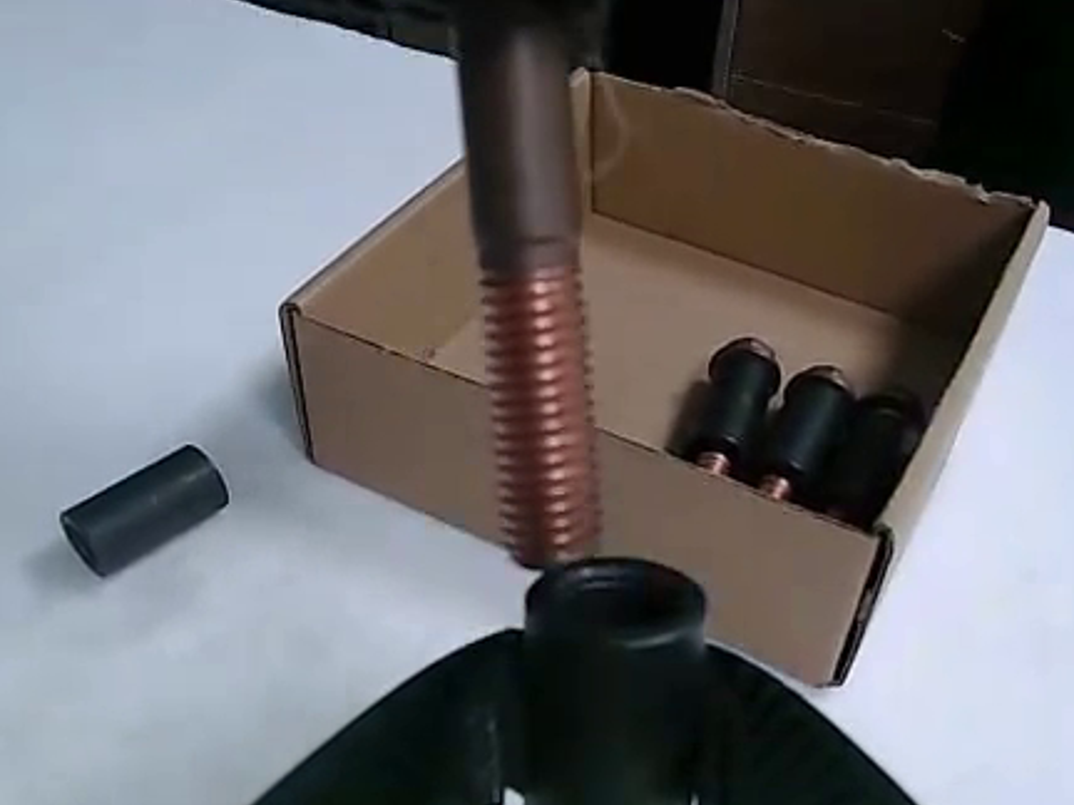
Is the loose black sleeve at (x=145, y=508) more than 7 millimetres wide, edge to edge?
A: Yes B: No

A

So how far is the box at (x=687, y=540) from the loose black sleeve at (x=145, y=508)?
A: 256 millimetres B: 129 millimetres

B

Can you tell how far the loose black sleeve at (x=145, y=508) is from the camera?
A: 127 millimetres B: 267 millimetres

B

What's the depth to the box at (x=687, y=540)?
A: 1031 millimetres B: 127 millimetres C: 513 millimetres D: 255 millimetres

D

